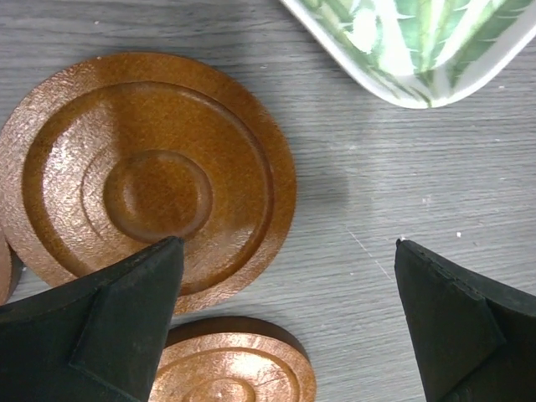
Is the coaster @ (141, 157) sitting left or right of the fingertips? left
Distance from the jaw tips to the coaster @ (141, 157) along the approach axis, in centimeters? 1.6 cm
